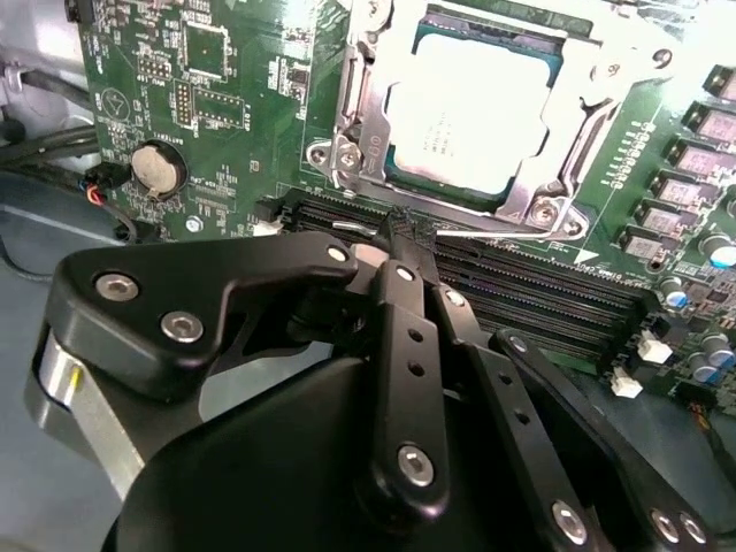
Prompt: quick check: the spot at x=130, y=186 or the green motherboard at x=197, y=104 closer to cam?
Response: The green motherboard at x=197, y=104 is closer to the camera.

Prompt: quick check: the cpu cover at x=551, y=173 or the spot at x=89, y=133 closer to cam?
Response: The cpu cover at x=551, y=173 is closer to the camera.

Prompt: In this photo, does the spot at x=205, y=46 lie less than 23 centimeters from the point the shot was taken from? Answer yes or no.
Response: Yes.

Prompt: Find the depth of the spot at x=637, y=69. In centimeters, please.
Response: About 12.7 centimeters from the camera.

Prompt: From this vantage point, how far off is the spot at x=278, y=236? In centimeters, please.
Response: I'd say 10.6 centimeters.

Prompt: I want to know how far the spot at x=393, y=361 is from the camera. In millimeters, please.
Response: The spot at x=393, y=361 sits about 80 millimeters away.

